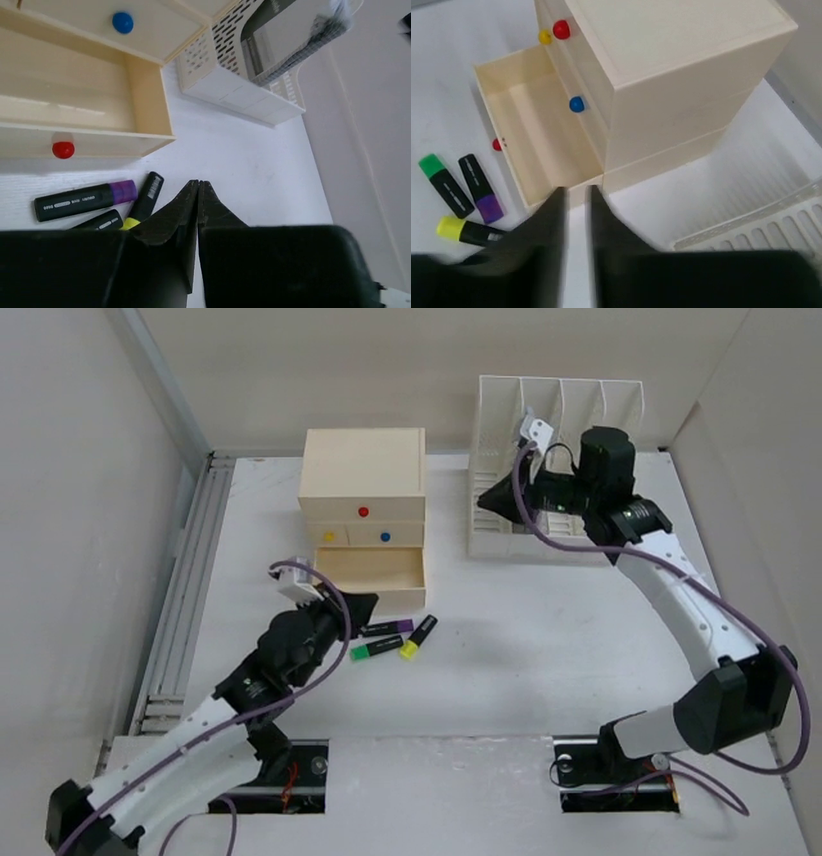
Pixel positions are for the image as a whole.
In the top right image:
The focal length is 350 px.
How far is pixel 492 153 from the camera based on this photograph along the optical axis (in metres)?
0.483

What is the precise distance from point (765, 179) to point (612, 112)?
310 millimetres

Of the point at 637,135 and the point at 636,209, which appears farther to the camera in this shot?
the point at 636,209

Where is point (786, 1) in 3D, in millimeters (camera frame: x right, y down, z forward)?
(253, -227, 526)

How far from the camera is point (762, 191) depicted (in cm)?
48.8

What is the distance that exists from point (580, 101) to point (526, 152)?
14.9 centimetres

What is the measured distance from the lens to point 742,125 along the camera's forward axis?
21.04 inches

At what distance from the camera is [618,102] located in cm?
27.1

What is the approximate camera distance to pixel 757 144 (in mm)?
521

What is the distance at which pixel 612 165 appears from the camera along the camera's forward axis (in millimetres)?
379

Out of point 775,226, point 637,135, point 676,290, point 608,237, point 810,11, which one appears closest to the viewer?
point 676,290

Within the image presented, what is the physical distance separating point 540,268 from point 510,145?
0.444 m

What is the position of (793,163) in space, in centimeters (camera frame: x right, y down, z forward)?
(25.3, 1.2, 51.2)

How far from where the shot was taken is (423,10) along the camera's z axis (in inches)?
23.55

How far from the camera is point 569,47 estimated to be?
0.342 m

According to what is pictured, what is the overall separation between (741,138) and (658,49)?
298mm

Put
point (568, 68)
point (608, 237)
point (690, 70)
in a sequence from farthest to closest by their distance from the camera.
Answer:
point (568, 68) > point (690, 70) > point (608, 237)

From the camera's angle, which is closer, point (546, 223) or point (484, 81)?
point (546, 223)

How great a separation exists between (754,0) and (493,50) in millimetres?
420

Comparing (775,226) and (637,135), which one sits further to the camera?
(775,226)

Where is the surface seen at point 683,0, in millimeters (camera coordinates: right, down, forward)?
(58, -134, 302)

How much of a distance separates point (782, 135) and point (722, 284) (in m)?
0.555

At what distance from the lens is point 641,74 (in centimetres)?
26.1
